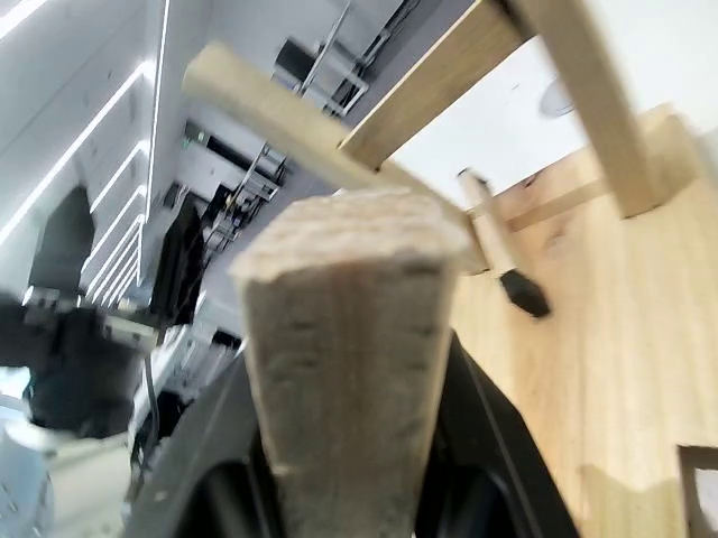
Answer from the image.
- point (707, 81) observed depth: 0.186m.
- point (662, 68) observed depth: 0.215m.
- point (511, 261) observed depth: 0.200m.
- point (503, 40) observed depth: 0.146m.
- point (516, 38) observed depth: 0.142m.
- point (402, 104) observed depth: 0.175m.
